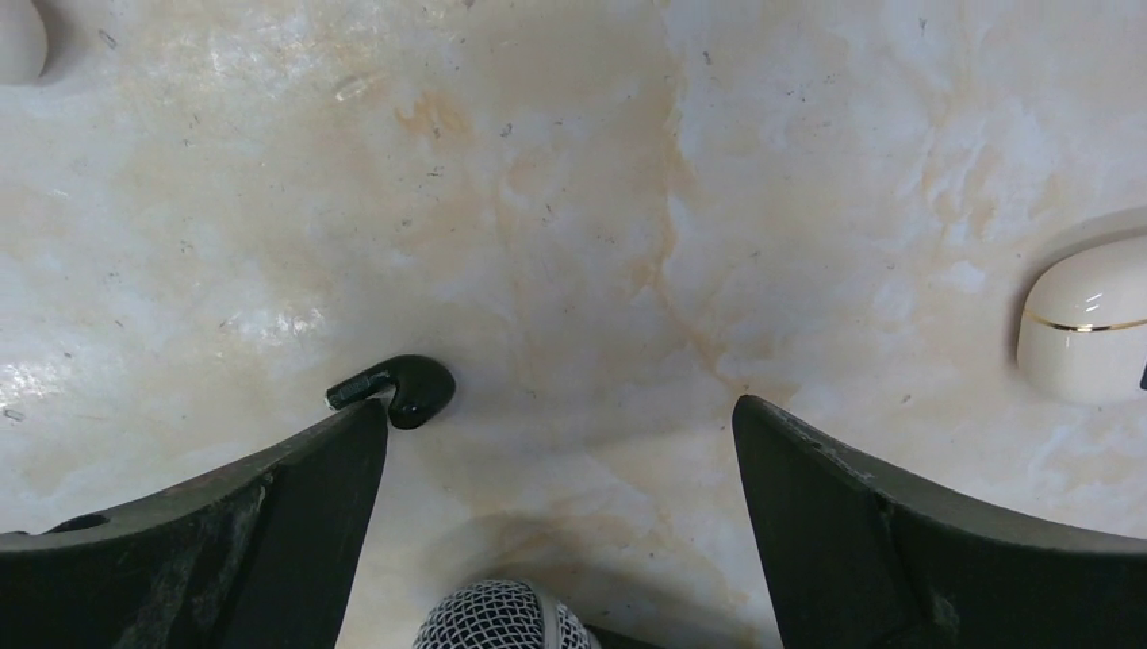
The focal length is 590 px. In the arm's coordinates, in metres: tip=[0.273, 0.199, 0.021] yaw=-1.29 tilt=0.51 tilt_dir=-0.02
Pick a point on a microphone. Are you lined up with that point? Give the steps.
Microphone: pixel (505, 618)
Spot straight below the gripper: (553, 393)
Offset right in the picture ~ -0.017 m
Offset up in the picture ~ -0.050 m
Picture right, in the arm's axes = (cos(yaw), sin(yaw)) = (cos(-1.29), sin(-1.29)) = (0.277, -0.961)
Picture up, in the arm's axes = (-sin(yaw), cos(yaw)) = (0.961, 0.277)
Move = offset right * picture right + offset up * picture up = -0.017 * (0.277, -0.961) + (-0.050) * (0.961, 0.277) = (-0.053, 0.002) m
Target = tip + move = (0.273, 0.199) + (-0.053, 0.002) = (0.220, 0.201) m
Distance to move = sqrt((-0.053)**2 + 0.002**2) = 0.053 m
Lined up (within 0.02 m)? 0.053 >= 0.02, so no
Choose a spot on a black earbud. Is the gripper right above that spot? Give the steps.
Black earbud: pixel (407, 390)
Spot straight below the gripper: (553, 393)
Offset right in the picture ~ -0.037 m
Offset up in the picture ~ 0.005 m
Picture right, in the arm's axes = (cos(yaw), sin(yaw)) = (cos(-1.29), sin(-1.29)) = (0.277, -0.961)
Picture up, in the arm's axes = (-sin(yaw), cos(yaw)) = (0.961, 0.277)
Move = offset right * picture right + offset up * picture up = -0.037 * (0.277, -0.961) + 0.005 * (0.961, 0.277) = (-0.005, 0.037) m
Target = tip + move = (0.273, 0.199) + (-0.005, 0.037) = (0.268, 0.236) m
Distance to move = sqrt((-0.005)**2 + 0.037**2) = 0.037 m
Lined up (within 0.02 m)? 0.037 >= 0.02, so no
